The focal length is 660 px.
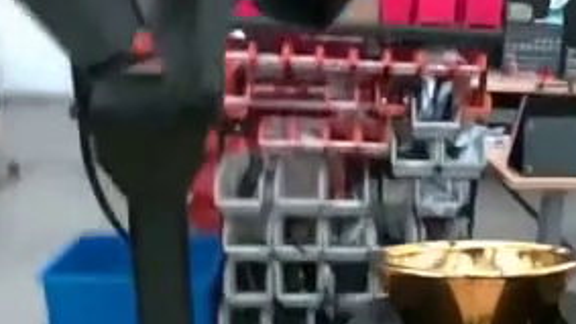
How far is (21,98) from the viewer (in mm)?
5558

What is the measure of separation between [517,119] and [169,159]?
70.96 inches

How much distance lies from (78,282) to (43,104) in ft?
12.035

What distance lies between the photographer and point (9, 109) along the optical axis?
5.523m

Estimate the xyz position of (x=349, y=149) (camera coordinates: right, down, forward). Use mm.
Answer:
(203, -38, 2123)

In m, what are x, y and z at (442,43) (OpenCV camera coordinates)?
(0.499, -0.378, 2.085)

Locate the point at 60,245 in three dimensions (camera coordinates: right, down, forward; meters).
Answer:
(-1.122, 0.430, 3.544)

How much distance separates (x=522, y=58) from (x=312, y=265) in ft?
9.264

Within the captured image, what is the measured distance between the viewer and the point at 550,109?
6.788ft

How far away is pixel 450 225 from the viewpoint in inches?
90.15

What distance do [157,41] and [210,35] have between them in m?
0.032

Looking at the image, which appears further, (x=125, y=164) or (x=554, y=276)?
(x=125, y=164)

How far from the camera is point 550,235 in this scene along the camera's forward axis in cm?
239.5

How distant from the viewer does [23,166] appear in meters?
5.062

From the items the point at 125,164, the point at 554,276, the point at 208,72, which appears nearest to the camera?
the point at 554,276

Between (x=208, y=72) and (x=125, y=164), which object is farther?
(x=125, y=164)

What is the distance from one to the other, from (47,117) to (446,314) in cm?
574.9

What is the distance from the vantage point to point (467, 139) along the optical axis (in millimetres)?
2221

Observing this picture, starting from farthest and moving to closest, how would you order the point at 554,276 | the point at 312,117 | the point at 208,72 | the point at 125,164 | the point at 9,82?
the point at 9,82
the point at 312,117
the point at 125,164
the point at 208,72
the point at 554,276

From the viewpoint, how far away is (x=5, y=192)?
14.782ft

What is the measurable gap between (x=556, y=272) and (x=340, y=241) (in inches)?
85.27

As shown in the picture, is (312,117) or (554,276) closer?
(554,276)

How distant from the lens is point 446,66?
2.067 m
